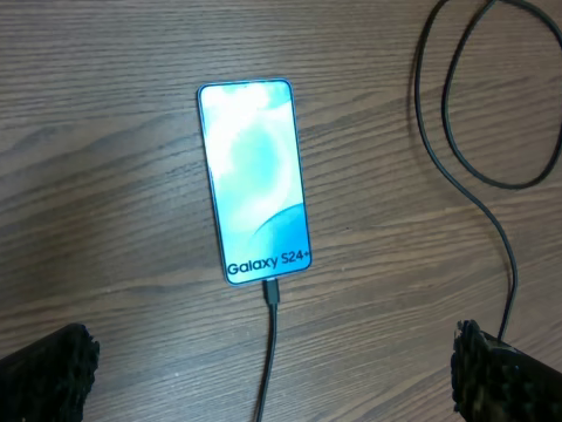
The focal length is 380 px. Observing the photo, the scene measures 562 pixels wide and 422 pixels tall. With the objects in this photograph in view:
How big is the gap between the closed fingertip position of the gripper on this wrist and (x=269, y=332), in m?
0.244

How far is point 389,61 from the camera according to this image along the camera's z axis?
343mm

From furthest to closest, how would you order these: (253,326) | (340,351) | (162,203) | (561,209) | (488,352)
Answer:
(561,209)
(340,351)
(253,326)
(162,203)
(488,352)

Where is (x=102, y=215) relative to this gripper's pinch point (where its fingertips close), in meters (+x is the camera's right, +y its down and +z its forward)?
(-0.129, -0.031, 0.182)

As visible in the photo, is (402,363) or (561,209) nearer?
(402,363)

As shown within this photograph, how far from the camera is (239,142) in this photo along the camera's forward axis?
0.298 meters

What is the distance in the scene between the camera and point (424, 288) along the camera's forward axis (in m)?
0.379

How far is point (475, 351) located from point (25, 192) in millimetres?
285

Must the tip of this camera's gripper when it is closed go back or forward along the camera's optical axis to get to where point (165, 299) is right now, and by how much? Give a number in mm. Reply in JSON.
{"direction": "forward", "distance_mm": 202}

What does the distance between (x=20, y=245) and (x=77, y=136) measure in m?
0.086

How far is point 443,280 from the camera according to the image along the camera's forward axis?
38.6cm

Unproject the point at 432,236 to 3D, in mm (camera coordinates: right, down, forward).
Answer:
(150, 25, 376)

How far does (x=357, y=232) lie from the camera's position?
348mm

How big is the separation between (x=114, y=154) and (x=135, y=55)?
0.073 metres

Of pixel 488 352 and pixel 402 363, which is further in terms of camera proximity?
pixel 402 363

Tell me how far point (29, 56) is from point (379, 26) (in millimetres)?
277

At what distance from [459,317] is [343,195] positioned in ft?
0.625

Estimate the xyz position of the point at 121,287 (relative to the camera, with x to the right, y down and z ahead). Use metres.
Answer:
(-0.121, 0.058, 0.286)

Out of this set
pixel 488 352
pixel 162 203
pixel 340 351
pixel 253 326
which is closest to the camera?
pixel 488 352

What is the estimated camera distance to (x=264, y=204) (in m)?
0.308

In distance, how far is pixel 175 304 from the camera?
0.985 ft

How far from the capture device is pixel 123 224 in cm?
28.2

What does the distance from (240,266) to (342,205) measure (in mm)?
106

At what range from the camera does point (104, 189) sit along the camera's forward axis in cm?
27.6

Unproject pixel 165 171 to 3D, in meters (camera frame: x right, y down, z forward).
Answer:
(-0.088, -0.030, 0.289)

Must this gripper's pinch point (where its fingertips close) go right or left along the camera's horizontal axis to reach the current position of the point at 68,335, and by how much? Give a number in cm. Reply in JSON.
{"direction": "left", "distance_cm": 4.7}

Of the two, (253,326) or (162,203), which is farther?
(253,326)
